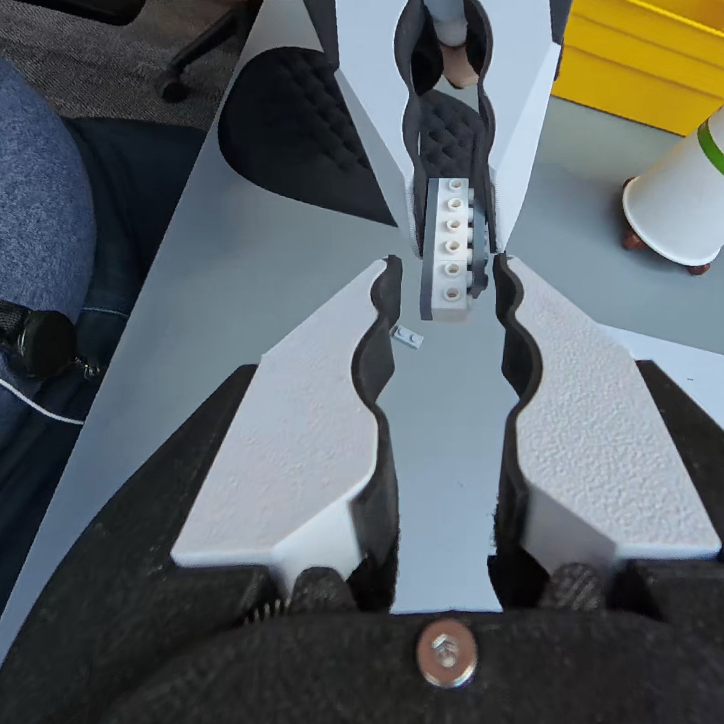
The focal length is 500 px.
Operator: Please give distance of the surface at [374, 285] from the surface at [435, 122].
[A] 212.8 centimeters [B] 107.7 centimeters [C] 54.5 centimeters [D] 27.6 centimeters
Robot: [D]
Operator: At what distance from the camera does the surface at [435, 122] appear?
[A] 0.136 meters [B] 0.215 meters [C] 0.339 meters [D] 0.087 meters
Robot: [C]
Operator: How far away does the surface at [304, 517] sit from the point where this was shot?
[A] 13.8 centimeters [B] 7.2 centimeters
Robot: [B]
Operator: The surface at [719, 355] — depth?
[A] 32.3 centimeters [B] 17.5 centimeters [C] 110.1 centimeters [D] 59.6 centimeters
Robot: [A]
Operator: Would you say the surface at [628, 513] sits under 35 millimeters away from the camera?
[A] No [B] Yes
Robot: [A]
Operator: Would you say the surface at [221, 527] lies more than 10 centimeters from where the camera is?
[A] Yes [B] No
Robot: [B]
